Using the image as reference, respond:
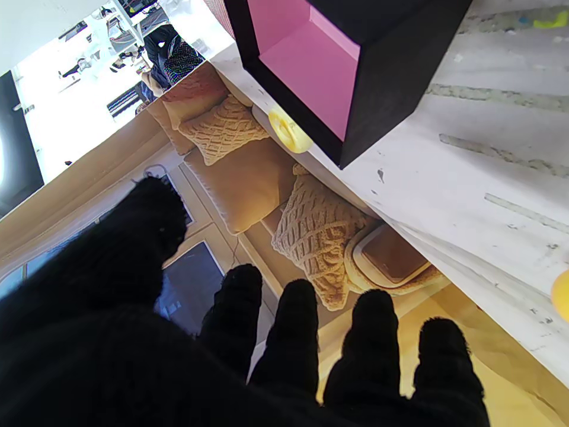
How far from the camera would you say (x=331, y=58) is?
10.83 inches

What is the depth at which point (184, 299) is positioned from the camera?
0.633 metres

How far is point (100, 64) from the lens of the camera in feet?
9.059

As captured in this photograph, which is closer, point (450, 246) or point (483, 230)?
point (483, 230)

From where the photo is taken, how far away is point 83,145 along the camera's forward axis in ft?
12.497

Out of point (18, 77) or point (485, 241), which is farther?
point (18, 77)

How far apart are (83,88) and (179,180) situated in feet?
13.152

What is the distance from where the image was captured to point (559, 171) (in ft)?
0.616

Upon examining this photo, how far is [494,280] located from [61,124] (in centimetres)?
468.2

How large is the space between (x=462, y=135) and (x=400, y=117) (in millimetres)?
45

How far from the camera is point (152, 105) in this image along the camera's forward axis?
0.933 m

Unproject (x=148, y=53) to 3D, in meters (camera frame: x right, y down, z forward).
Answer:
(-1.586, -1.862, 3.677)

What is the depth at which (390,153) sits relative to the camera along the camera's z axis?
13.25 inches

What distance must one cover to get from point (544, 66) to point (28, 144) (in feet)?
16.207

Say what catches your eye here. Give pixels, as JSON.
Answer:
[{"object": "storage box", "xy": [356, 65]}, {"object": "yellow ring", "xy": [290, 131]}]

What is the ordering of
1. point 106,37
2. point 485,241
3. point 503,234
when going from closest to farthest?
point 503,234 < point 485,241 < point 106,37

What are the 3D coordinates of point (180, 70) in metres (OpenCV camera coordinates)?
(-1.155, -1.574, 3.521)

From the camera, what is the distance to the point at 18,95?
378.1cm
